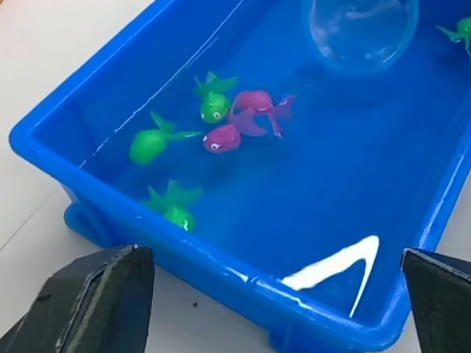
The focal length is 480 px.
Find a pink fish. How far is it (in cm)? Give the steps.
Position in the image: (258, 101)
Edge pixels: (231, 108), (287, 119)
Span in pixels = sqrt((287 - 231)**2 + (119 - 108)**2) = 57 px
Actual span ~ 3.4 cm
Depth = focal length * actual span / span in pixels = 480 * 3.4 / 57 = 28.6 cm
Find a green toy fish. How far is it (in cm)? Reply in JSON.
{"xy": [215, 106], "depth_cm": 27.6}
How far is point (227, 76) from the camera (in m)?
0.30
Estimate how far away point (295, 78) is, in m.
0.30
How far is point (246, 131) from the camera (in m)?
0.28
